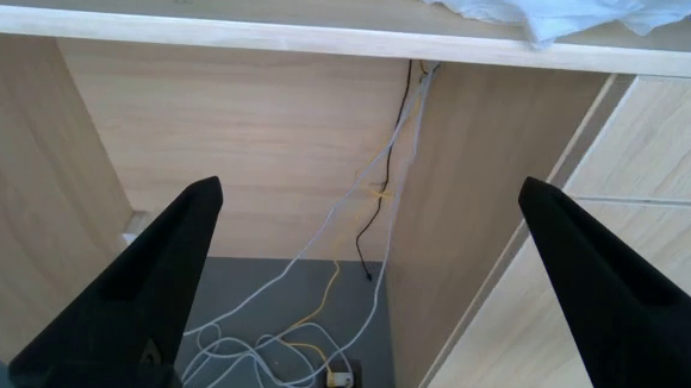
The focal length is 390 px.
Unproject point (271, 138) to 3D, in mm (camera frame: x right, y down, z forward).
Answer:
(-163, -118, 881)

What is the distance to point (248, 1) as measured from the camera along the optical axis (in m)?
0.262

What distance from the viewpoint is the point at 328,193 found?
0.998m

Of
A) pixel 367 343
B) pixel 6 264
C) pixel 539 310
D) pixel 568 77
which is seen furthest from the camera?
pixel 367 343

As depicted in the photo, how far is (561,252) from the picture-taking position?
0.355ft

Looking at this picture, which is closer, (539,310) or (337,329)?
(539,310)

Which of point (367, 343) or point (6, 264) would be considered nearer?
point (6, 264)

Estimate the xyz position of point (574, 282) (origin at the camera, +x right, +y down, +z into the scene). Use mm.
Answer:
(59, 23, 102)

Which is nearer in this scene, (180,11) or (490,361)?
(180,11)

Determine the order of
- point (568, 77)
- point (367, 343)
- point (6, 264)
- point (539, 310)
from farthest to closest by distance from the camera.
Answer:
1. point (367, 343)
2. point (6, 264)
3. point (539, 310)
4. point (568, 77)

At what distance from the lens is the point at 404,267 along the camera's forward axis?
0.918 m

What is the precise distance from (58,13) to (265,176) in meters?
0.721

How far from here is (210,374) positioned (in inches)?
38.11

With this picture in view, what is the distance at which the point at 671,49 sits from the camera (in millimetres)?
256

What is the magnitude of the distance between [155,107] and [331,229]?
0.516 meters

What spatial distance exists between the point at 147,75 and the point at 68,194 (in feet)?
0.907

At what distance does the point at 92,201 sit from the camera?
0.849m

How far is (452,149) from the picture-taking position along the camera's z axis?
0.638 metres

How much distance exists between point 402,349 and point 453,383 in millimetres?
230

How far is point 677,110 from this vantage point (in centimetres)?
28.2

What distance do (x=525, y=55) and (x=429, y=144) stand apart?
0.501m

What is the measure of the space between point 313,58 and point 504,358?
0.606 metres

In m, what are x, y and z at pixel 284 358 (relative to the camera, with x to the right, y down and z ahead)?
(-0.155, 0.418, 0.996)
